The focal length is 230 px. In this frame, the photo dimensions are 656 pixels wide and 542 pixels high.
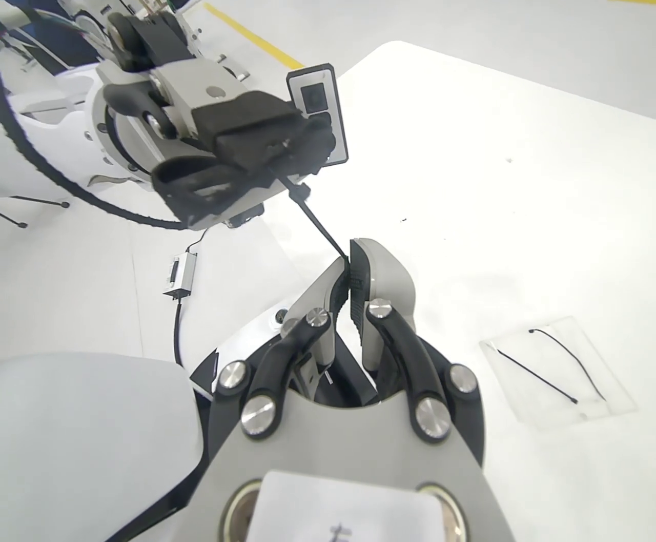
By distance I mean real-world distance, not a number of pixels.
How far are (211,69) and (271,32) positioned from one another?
11.634 feet

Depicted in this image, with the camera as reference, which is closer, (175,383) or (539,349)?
(539,349)

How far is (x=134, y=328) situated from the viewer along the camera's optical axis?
55.42 inches

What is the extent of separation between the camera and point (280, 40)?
2.43 metres

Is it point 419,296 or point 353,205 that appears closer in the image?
point 419,296

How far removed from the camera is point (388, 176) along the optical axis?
46.1 cm

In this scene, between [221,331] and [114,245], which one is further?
[114,245]

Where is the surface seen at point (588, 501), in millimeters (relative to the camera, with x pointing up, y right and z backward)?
(-253, 246, -229)

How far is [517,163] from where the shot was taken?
391 mm

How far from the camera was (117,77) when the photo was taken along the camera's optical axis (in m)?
0.09

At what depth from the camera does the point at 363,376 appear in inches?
13.44

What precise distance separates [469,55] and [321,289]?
2134 millimetres

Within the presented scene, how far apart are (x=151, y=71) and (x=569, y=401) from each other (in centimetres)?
43.7

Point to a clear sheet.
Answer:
[607,395]

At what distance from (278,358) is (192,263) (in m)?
1.67

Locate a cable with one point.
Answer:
(178, 328)

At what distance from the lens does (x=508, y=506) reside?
24.4cm

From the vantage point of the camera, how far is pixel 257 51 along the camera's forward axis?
2.50m

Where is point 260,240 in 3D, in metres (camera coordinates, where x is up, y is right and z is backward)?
(0.079, -0.525, -1.368)

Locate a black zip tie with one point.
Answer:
[318, 220]
